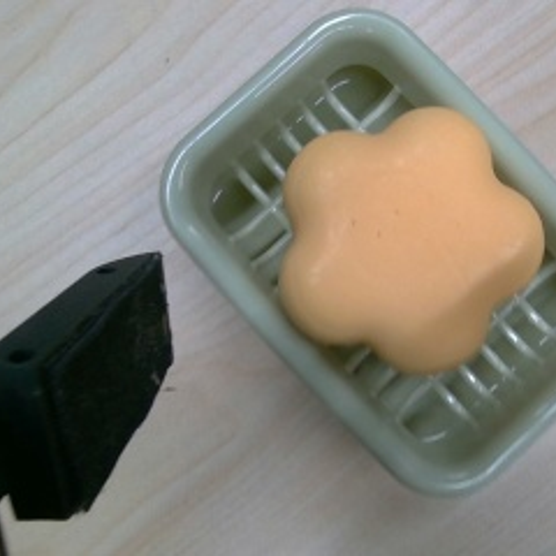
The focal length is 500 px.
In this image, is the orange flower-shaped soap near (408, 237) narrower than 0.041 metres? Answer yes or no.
no

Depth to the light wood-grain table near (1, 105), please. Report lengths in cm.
16.6 centimetres

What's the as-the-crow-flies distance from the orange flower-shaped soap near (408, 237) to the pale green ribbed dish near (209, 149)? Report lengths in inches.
2.3 inches

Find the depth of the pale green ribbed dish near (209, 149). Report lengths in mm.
133 millimetres

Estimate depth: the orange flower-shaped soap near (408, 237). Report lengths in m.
0.120 metres

